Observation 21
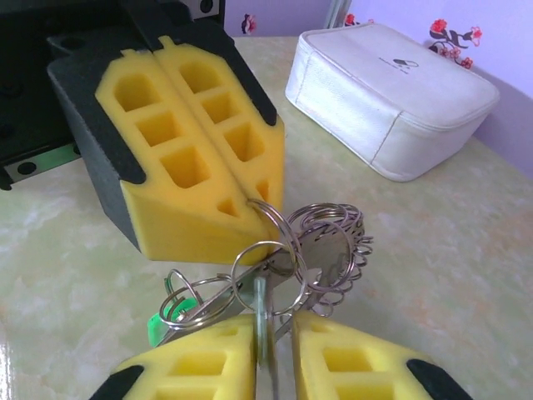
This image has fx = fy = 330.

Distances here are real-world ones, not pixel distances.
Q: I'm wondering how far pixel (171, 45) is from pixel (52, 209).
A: 11.0 inches.
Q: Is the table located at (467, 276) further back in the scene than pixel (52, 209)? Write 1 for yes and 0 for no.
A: 1
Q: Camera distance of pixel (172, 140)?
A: 3.3 inches.
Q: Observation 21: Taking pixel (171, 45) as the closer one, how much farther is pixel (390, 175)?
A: 13.3 inches.
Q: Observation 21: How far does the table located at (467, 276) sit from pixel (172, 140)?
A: 14.7 inches.
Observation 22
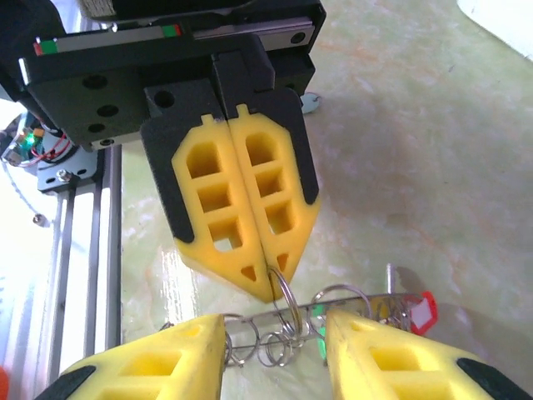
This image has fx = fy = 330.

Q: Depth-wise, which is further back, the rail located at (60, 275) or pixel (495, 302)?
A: The rail located at (60, 275).
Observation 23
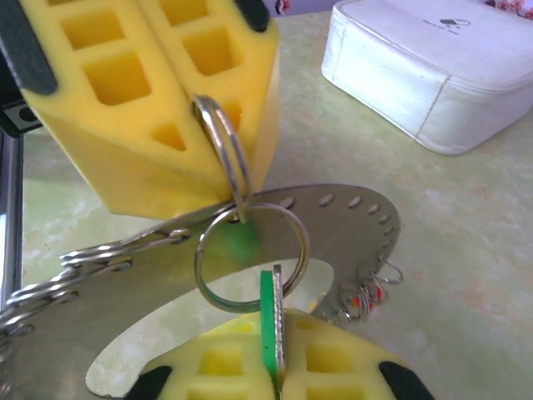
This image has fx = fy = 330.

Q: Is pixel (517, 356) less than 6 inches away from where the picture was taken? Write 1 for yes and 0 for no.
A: 0
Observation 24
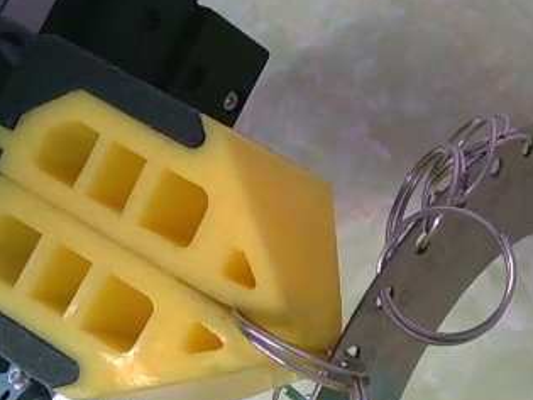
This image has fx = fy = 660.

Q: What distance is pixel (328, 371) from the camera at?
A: 3.9 inches.
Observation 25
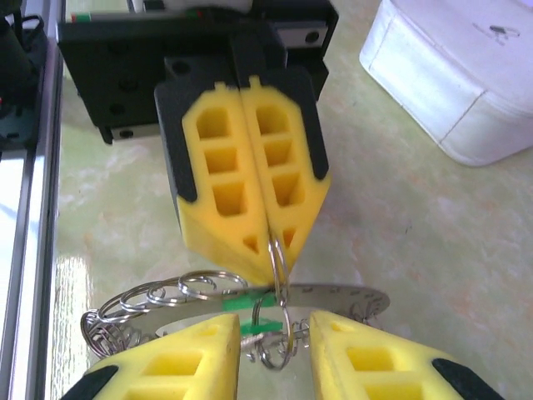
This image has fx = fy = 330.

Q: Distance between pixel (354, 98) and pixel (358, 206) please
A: 7.1 inches.
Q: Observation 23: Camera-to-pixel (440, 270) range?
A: 11.6 inches.
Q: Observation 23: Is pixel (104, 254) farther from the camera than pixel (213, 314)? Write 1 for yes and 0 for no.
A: 0
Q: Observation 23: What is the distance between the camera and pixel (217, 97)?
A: 2.4 inches.
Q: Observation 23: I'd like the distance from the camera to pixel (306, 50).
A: 21.6 inches.
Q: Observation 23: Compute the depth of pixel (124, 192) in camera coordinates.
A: 2.6 inches.
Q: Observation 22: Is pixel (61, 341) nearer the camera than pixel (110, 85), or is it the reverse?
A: Pixel (110, 85).
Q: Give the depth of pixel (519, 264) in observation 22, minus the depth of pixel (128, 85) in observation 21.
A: 6.0 inches.
